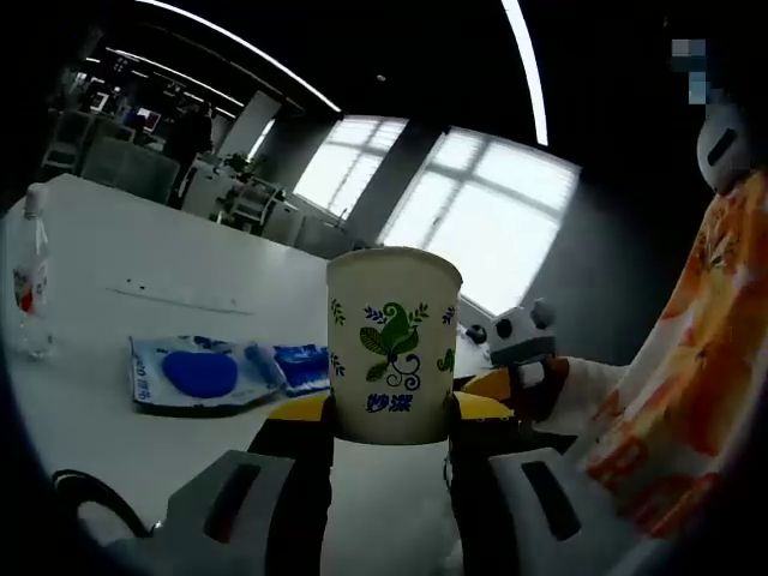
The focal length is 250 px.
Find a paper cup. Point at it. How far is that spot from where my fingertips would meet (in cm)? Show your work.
Where the fingertips would meet: at (387, 383), depth ≈ 12.4 cm
Paper cup: at (394, 347), depth ≈ 9.3 cm
Forward = object depth - fingertip depth = 9.3 - 12.4 = -3.1 cm
Right of the fingertips ≈ 0.3 cm
Down from the fingertips ≈ -2.7 cm
Distance = sqrt(forward^2 + right^2 + down^2) = sqrt((-3.1)^2 + 0.3^2 + (-2.7)^2) = 4.1 cm
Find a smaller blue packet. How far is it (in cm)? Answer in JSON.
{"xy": [301, 364], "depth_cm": 37.5}
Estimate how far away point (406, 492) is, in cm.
25.2
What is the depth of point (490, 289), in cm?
226.9
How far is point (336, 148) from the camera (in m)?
3.810
